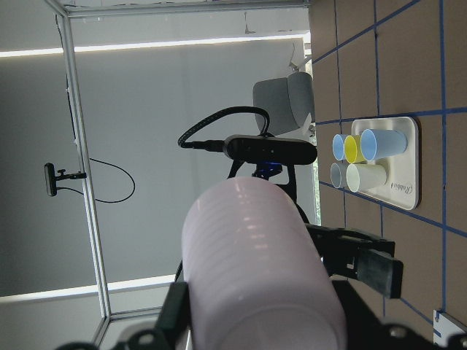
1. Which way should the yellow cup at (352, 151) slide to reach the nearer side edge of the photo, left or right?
right
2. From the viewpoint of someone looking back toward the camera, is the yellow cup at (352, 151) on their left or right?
left
